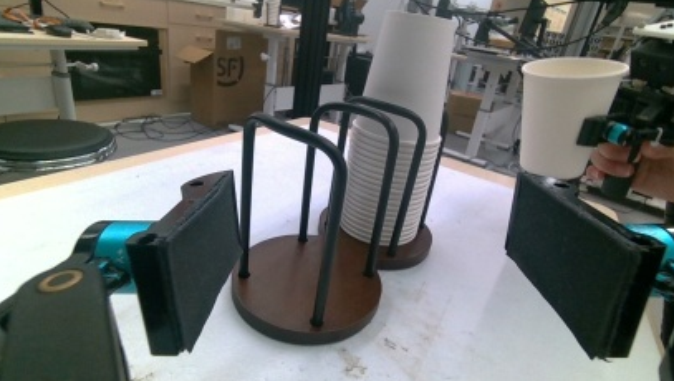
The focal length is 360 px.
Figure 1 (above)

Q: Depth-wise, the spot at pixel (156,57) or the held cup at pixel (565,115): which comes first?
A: the held cup at pixel (565,115)
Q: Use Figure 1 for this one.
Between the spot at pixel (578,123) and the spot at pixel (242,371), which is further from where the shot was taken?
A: the spot at pixel (578,123)
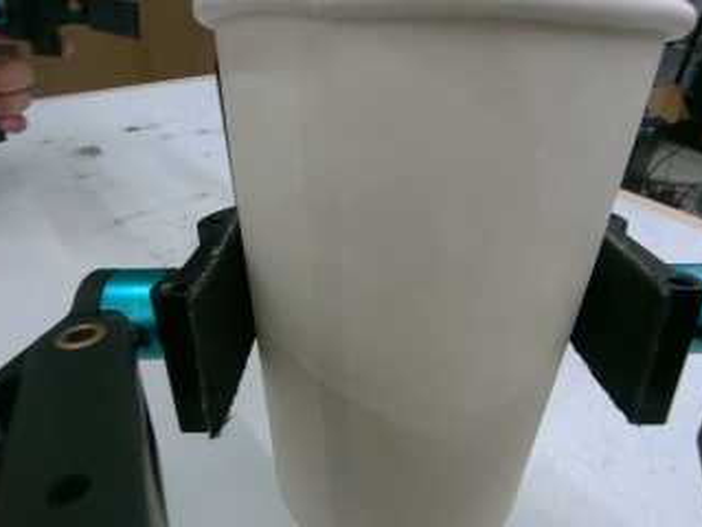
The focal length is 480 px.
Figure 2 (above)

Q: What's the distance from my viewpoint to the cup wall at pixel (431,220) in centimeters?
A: 6.1 cm
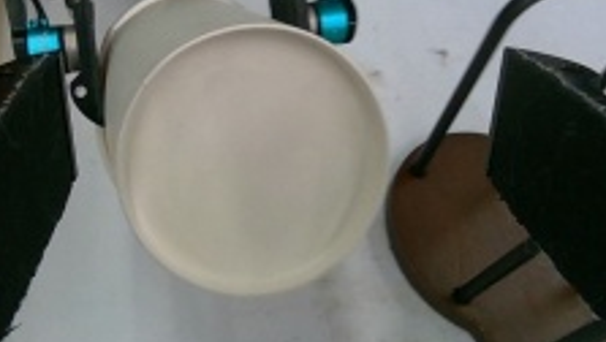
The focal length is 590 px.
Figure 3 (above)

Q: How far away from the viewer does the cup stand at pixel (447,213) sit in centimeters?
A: 29.5 cm
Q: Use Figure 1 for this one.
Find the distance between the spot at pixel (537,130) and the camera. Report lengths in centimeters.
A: 31.1 cm
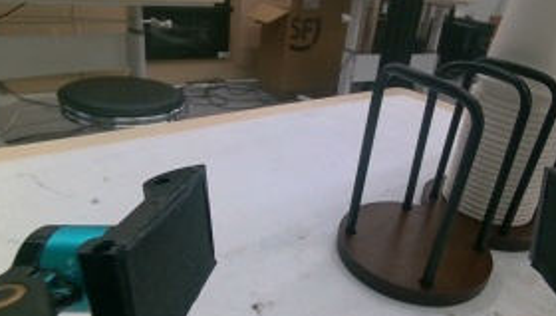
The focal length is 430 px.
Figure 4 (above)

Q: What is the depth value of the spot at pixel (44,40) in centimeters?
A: 176.9 cm
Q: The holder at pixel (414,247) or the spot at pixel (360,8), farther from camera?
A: the spot at pixel (360,8)
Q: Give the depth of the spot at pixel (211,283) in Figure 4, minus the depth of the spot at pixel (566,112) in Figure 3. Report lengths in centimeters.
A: 15.8 cm
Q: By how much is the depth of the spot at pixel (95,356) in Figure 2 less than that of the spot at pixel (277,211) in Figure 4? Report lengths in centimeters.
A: 26.5 cm
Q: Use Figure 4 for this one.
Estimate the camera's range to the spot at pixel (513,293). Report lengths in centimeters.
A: 25.8 cm
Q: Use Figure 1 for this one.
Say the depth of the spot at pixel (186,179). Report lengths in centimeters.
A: 40.0 cm
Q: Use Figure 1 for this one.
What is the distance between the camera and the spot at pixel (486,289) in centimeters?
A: 29.5 cm
